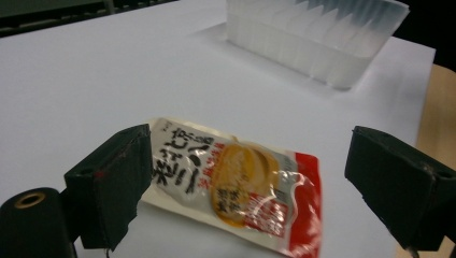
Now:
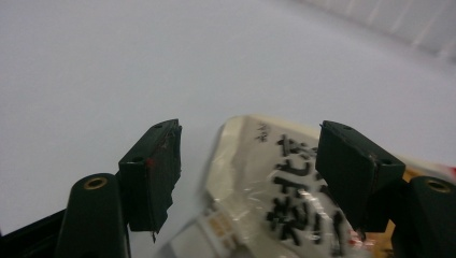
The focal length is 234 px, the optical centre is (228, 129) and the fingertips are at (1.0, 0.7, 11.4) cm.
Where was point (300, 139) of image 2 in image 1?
[190, 130]
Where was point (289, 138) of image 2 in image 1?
[182, 129]
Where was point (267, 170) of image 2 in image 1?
[159, 145]
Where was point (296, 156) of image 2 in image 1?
[181, 139]
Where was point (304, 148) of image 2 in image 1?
[190, 136]
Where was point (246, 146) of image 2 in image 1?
[152, 133]
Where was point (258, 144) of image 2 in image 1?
[160, 132]
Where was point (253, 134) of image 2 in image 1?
[160, 127]
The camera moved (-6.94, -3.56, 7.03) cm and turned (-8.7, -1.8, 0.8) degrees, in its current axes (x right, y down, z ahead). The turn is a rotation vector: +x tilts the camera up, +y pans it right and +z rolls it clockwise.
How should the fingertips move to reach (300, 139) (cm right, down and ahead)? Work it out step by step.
Same point in image 1: (190, 130)
Lens distortion: small
Without the rotation = (190, 130) rotated by (8.7, 1.8, -0.8) degrees = (197, 95)
Disparity in x = 197 − 300 = -103 px
Pixels from centre = 197 − 228 = -31 px
Depth = (focal length × move right − pixels from centre × move ahead) ÷ disparity = (234 × (-6.94) − (-31) × 7.03) ÷ (-103) = (-1623.96 − (-217.93)) ÷ (-103) = -1406.03 ÷ (-103) = 13.7 cm
Right of the camera = (x − centre x) × depth ÷ focal length = (300 − 228) × 13.7 ÷ 234 = 4.2 cm
Down from the camera = (y − centre y) × depth ÷ focal length = (139 − 129) × 13.7 ÷ 234 = 0.6 cm
Offset = (right, down, depth) − fingertips = (4.2, 0.6, 13.7) − (1.0, 0.7, 11.4) = (3.2, -0.1, 2.3) cm
Between the fingers? no
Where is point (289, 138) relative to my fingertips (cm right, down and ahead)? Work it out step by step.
Same point in image 1: (182, 129)
Lens distortion: small
Without the rotation = (182, 129) rotated by (8.7, 1.8, -0.8) degrees = (189, 94)
Disparity in x = 189 − 289 = -100 px
Pixels from centre = 189 − 228 = -39 px
Depth = (focal length × move right − pixels from centre × move ahead) ÷ disparity = (234 × (-6.94) − (-39) × 7.03) ÷ (-100) = (-1623.96 − (-274.17)) ÷ (-100) = -1349.79 ÷ (-100) = 13.5 cm
Right of the camera = (x − centre x) × depth ÷ focal length = (289 − 228) × 13.5 ÷ 234 = 3.5 cm
Down from the camera = (y − centre y) × depth ÷ focal length = (138 − 129) × 13.5 ÷ 234 = 0.5 cm
Offset = (right, down, depth) − fingertips = (3.5, 0.5, 13.5) − (1.0, 0.7, 11.4) = (2.5, -0.2, 2.1) cm
Between the fingers? no
